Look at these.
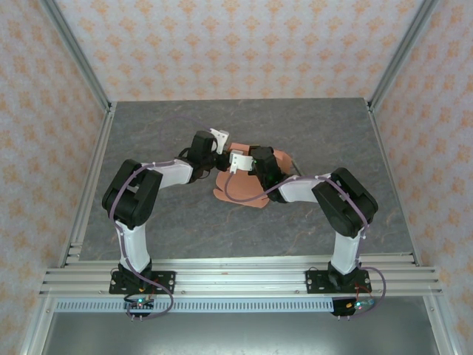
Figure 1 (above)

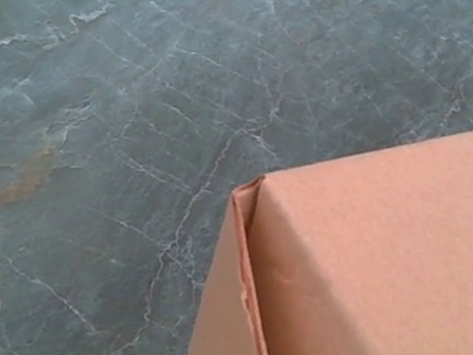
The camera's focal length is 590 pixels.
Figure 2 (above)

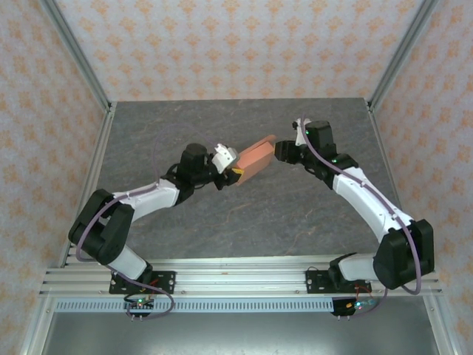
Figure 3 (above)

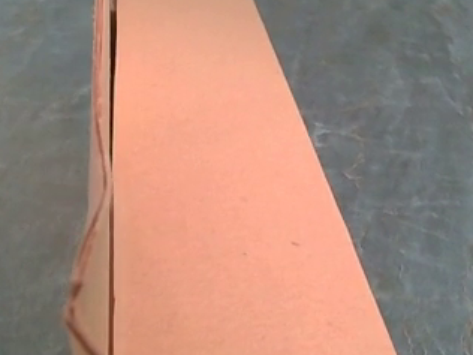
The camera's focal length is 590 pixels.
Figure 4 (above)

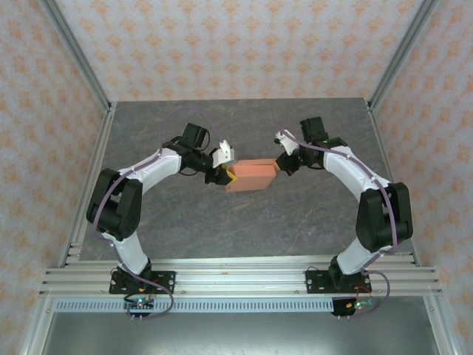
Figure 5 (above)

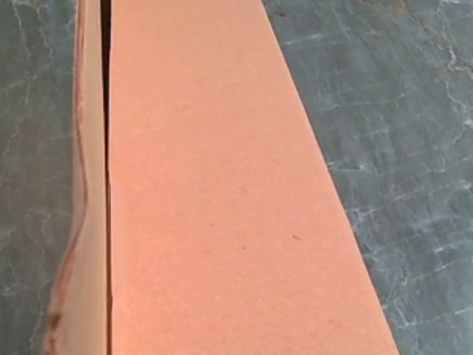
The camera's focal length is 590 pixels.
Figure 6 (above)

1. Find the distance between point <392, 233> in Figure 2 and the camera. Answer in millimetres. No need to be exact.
~63 mm
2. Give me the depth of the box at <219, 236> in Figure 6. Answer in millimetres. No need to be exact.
~88 mm
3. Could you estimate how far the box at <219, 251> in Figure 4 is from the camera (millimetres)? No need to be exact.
~86 mm
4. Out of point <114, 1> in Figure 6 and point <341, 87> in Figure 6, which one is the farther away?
point <341, 87> in Figure 6
